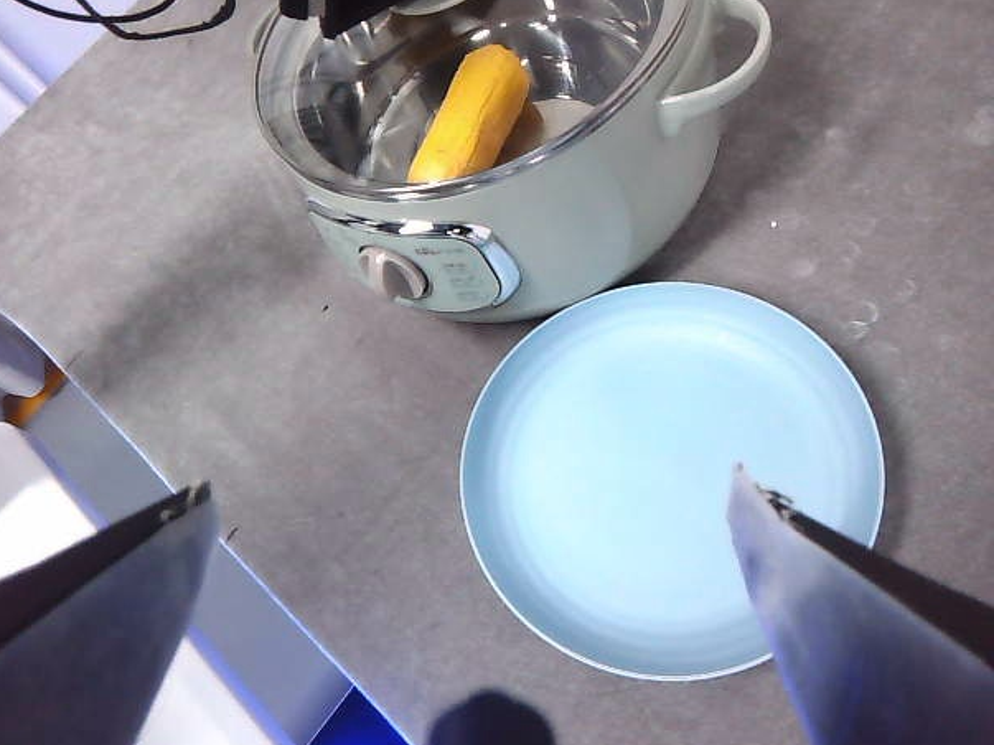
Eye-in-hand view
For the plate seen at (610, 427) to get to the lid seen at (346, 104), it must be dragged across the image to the left.
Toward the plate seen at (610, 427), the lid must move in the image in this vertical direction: down.
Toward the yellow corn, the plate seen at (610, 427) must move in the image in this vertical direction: up.
